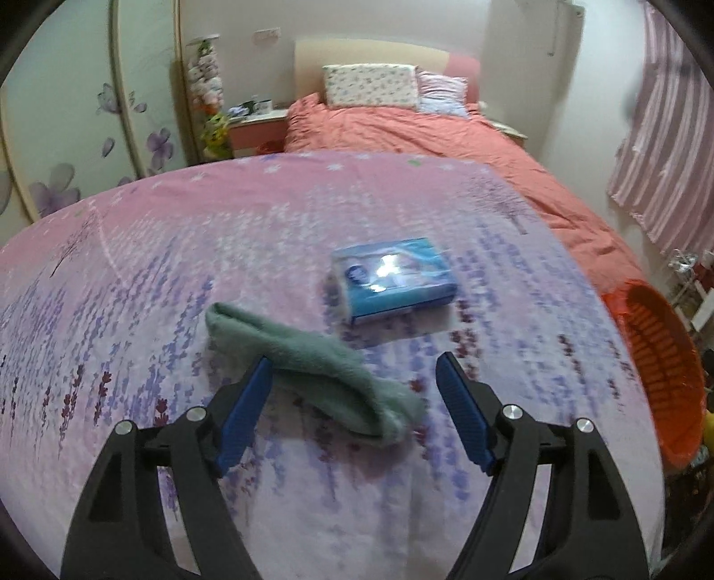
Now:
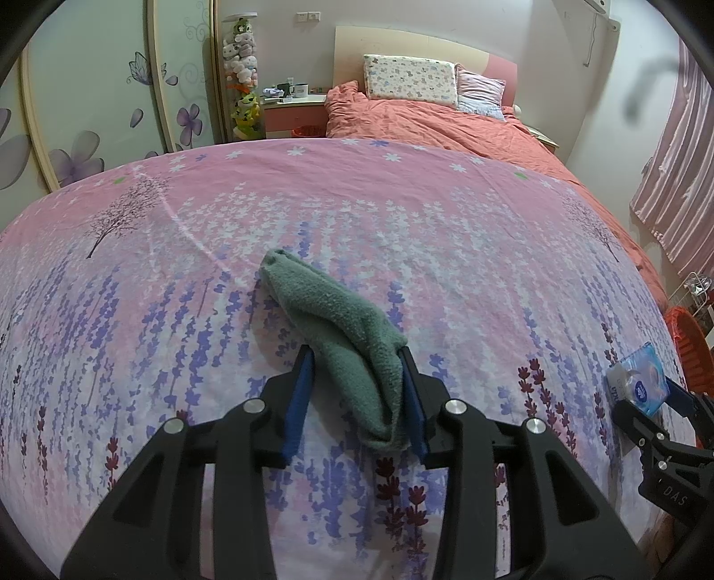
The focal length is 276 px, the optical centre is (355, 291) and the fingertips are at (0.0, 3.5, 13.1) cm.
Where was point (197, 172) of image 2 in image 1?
[126, 204]
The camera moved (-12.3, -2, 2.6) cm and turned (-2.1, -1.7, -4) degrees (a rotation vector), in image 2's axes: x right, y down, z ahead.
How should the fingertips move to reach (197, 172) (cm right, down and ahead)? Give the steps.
Match in image 1: (126, 204)
Lens distortion: too large to triangulate
Depth by eye ~ 24.5 cm
Right of the camera ~ -17.4 cm
Down from the camera ~ -13.1 cm
From the fingertips = (right, down, depth) - fingertips = (-17.4, -13.1, 24.5) - (0.0, 3.5, 13.1) = (-17.4, -16.6, 11.4) cm
If I closed now, would that point be between the fingertips? no
